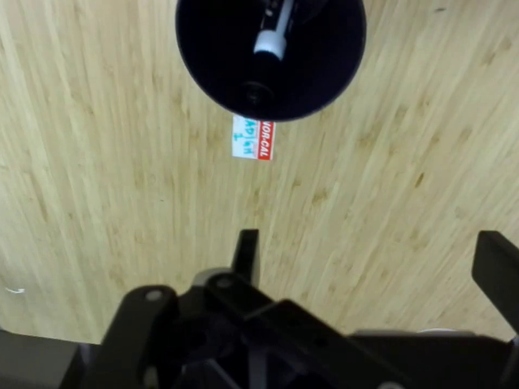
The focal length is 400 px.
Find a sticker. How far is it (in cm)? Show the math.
Pixel: (253, 131)
Edges: (232, 136), (272, 140)
Apparent size = sqrt((272 - 232)**2 + (140 - 136)**2) = 40 px
Actual size ~ 3.7 cm
Depth = focal length * actual size / apparent size = 400 * 3.7 / 40 = 37.0 cm
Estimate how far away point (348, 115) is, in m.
0.348
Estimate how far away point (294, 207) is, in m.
0.423
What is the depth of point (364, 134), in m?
0.361
